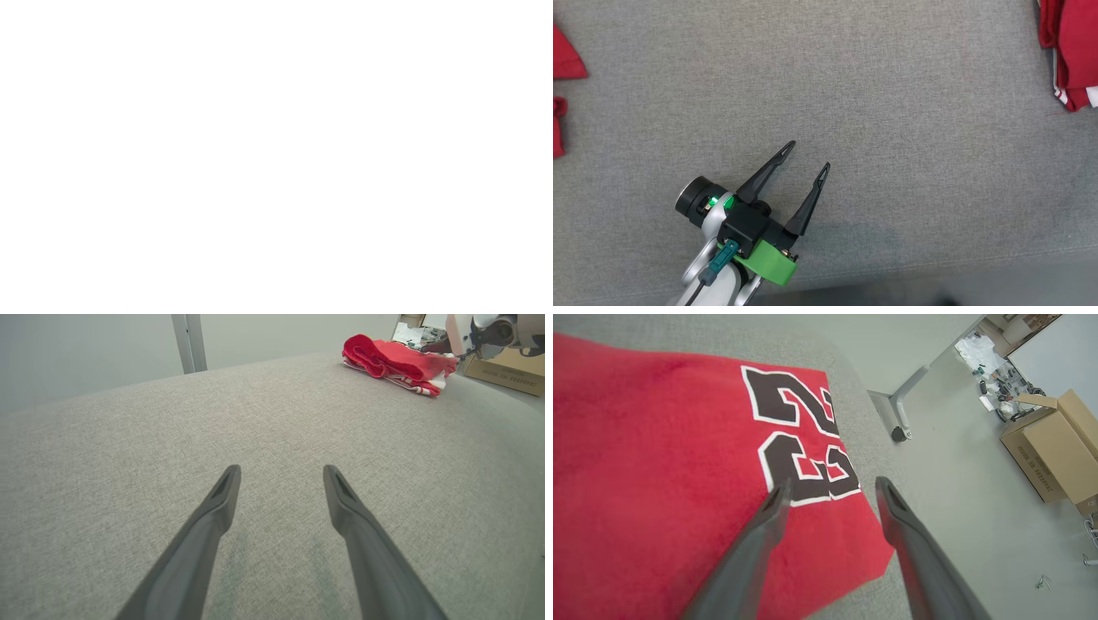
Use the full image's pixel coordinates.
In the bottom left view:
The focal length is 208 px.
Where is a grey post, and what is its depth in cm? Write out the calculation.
Position in the image: (190, 341)
Edges: (177, 344), (203, 341)
Size in the image = √((203 − 177)² + (344 − 341)²) = 26 px
Physical size ≈ 7.3 cm
Distance from the camera = focal length × physical size ÷ size in the image = 208 × 7.3 ÷ 26 = 58.4 cm
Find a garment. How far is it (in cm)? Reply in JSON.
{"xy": [392, 363], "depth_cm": 32.1}
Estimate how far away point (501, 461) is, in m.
0.22
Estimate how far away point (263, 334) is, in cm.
70.5
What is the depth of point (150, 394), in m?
0.27
